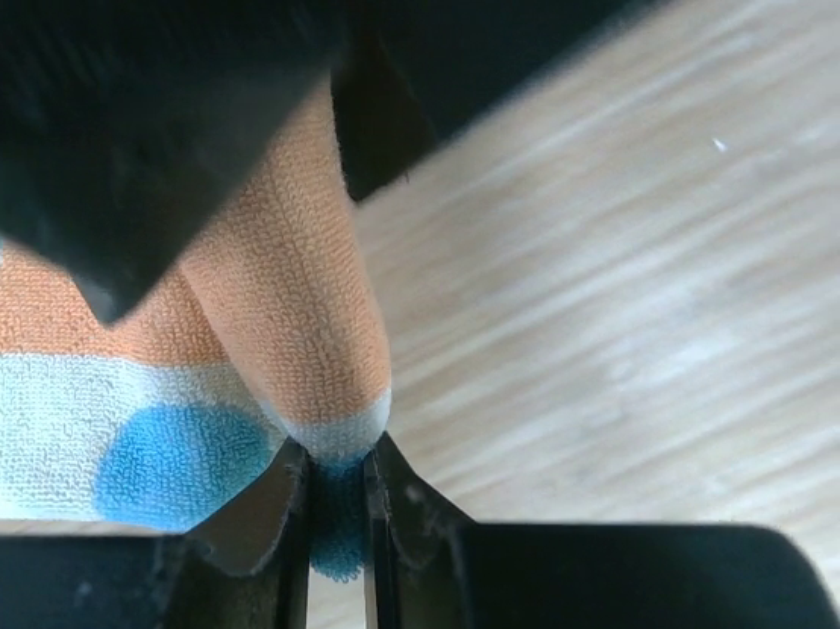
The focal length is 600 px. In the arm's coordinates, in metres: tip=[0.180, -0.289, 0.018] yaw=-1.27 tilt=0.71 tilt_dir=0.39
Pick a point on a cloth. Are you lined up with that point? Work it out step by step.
Cloth: at (15, 409)
Where the gripper would land if it went straight down: (342, 439)
Error right in the image ≈ -0.083 m
Error up in the image ≈ 0.007 m
Image right, in the arm's axes = (cos(yaw), sin(yaw)) = (cos(-1.27), sin(-1.27)) = (0.296, -0.955)
Image up, in the arm's axes = (-sin(yaw), cos(yaw)) = (0.955, 0.296)
Move = error right * image right + error up * image up = -0.083 * (0.296, -0.955) + 0.007 * (0.955, 0.296) = (-0.018, 0.081) m
Target = tip + move = (0.180, -0.289) + (-0.018, 0.081) = (0.162, -0.208) m
Length of the move = sqrt((-0.018)^2 + 0.081^2) = 0.083 m
Lined up (within 0.02 m)? 0.083 >= 0.02, so no
